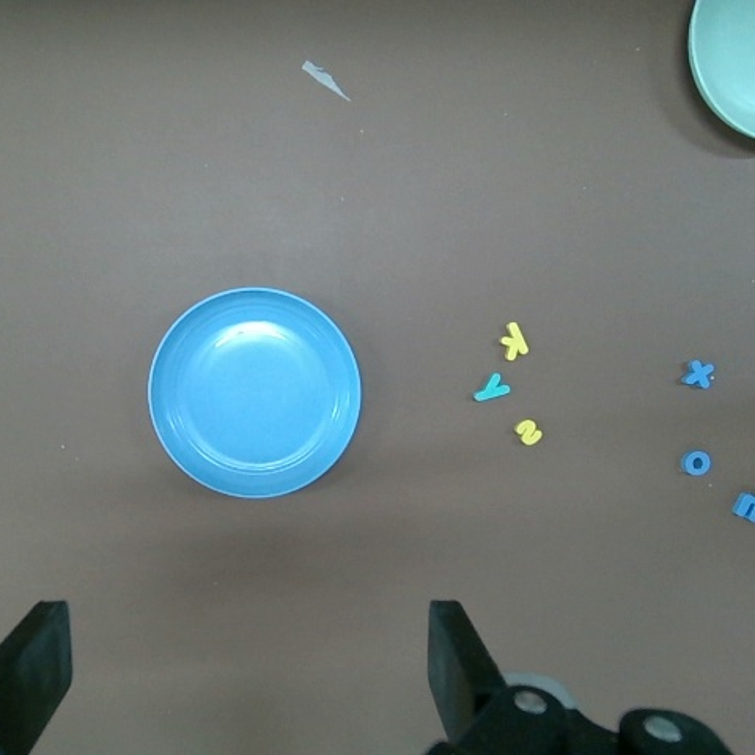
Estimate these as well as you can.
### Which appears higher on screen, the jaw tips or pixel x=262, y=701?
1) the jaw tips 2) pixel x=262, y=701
1

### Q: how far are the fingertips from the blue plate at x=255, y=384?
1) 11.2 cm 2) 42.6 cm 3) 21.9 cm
2

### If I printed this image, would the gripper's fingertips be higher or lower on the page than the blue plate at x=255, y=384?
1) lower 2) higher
1

